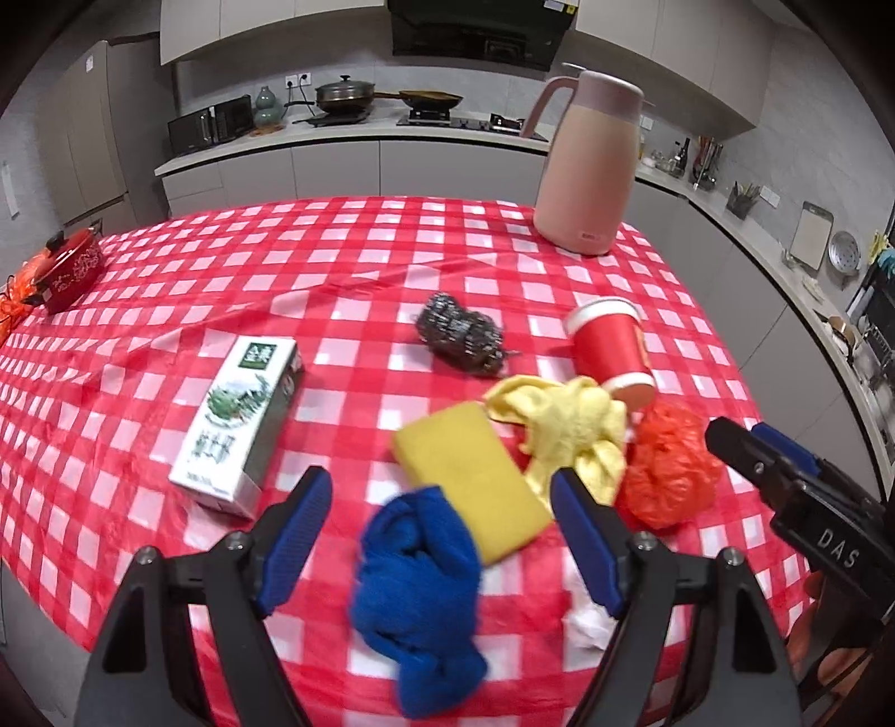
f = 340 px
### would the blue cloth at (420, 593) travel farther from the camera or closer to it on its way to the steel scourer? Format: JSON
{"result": "farther"}

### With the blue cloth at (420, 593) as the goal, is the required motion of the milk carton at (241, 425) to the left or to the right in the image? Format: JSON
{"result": "right"}

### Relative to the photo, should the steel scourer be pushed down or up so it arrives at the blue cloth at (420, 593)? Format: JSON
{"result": "down"}

